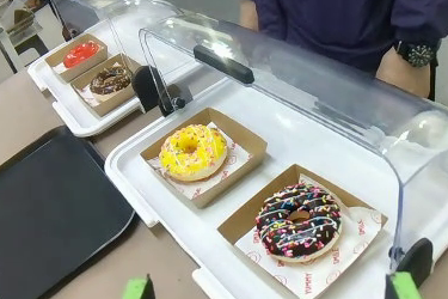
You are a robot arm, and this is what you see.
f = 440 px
Is the crumb-topped donut located at [298, 220] narrow enough to fit in a gripper that opens to 5 centimeters?
(A) Yes
(B) No
B
Consider the black tray located at [45, 213]. Is the small brown cardboard holder located at [206, 190] to its right or its left in the image?
(A) right
(B) left
A
Horizontal direction for moving the black tray located at [45, 213] to the yellow donut located at [192, 154]? (left/right)
(A) right
(B) left
A
